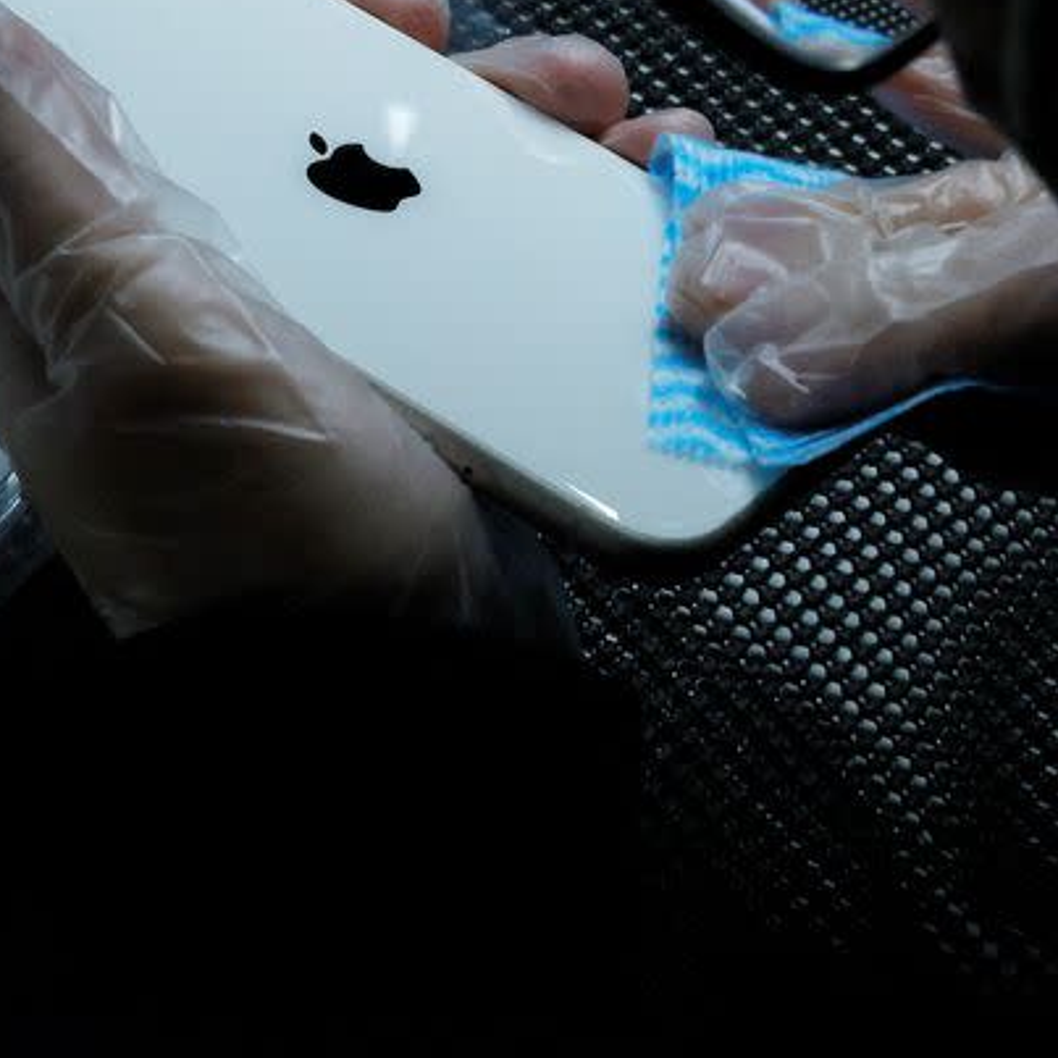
(1) How far does the white iphone lie from the point of view of this shot? (Unit: m)
Solution: 0.435 m
(2) Find the distance between the blue microfiber cloth located at [681, 353] and the camera. (Unit: m)
Solution: 0.421 m
(3) Tell me the distance from the camera to the clear plastic glove located at [153, 313]. (Unit: m)
Solution: 0.390 m
